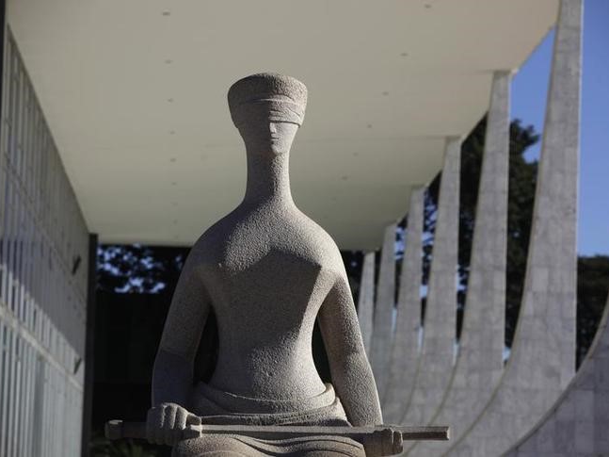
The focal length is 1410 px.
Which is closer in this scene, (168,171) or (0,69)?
(0,69)

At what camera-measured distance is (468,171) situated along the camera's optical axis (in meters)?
50.8

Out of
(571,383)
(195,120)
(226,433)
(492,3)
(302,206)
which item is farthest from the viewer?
(302,206)

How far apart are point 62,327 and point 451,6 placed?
1600cm

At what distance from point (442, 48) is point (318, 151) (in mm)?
8259

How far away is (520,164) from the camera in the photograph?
5168 centimetres

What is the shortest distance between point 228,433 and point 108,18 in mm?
17358

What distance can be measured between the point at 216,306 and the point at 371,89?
20.9 metres

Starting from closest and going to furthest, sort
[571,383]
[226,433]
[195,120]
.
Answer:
[226,433] → [571,383] → [195,120]

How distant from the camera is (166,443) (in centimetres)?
594

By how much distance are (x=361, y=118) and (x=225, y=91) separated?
3518 millimetres

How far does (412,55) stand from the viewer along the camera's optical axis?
25171 millimetres

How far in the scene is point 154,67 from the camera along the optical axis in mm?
25604

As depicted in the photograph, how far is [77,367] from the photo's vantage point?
39089mm

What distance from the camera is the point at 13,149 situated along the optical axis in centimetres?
2339

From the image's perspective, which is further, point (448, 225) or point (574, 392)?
point (448, 225)

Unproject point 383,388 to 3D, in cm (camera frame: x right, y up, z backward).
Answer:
(243, -492, -4329)

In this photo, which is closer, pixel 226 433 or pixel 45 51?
pixel 226 433

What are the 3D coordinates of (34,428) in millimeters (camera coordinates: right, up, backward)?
(-5235, -3867, -27376)

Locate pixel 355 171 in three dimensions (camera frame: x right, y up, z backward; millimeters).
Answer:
(1268, 1409, -35177)

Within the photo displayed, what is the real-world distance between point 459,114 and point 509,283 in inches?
823

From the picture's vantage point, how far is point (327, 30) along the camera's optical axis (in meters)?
23.7

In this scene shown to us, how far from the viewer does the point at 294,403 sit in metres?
6.31
